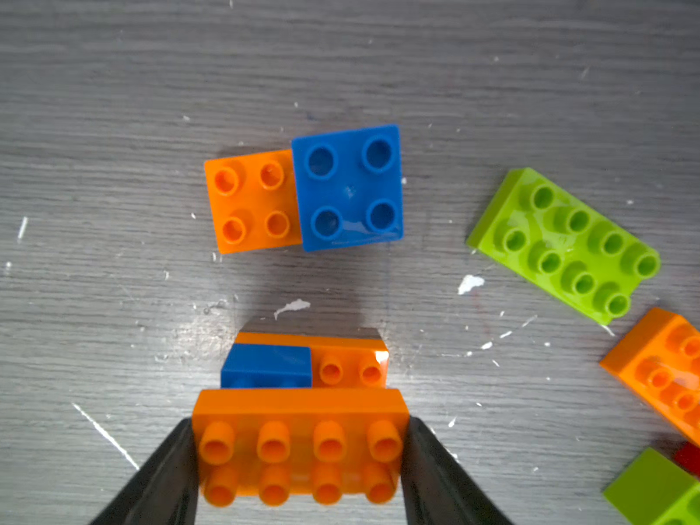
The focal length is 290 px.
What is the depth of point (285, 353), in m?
0.112
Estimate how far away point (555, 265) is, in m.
0.106
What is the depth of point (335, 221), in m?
0.086
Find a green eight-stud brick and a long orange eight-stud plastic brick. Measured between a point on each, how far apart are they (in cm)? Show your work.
Green eight-stud brick: pixel (564, 246), depth ≈ 10.7 cm
Long orange eight-stud plastic brick: pixel (300, 448), depth ≈ 8.4 cm
Difference across the image ≈ 11.0 cm
Depth difference = 10.7 - 8.4 = 2.3 cm
Distance = √(difference across the image² + depth difference²) = √(11.0² + 2.3²) = 11.2 cm
